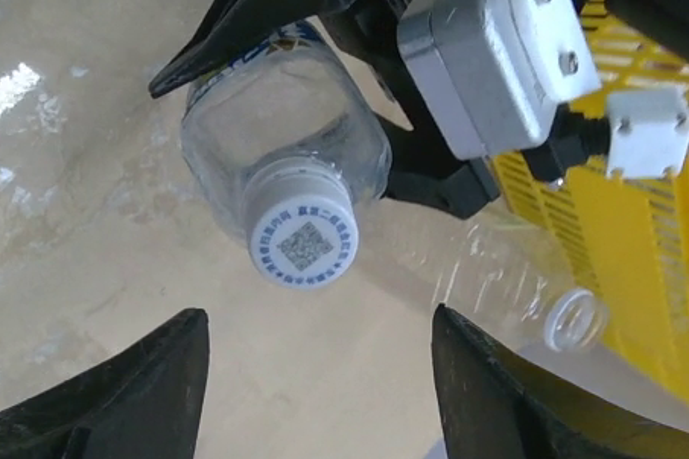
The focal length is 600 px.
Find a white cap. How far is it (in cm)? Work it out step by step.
Location: (300, 221)
Edges: (284, 159), (315, 288)
Apparent size = √((315 − 284)² + (288 − 159)²) = 133 px
Actual size ≈ 3.7 cm
Depth = focal length × actual size ÷ apparent size = 600 × 3.7 ÷ 133 = 16.7 cm
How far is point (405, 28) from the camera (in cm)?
14.2
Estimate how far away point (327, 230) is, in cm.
15.9
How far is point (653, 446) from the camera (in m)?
0.065
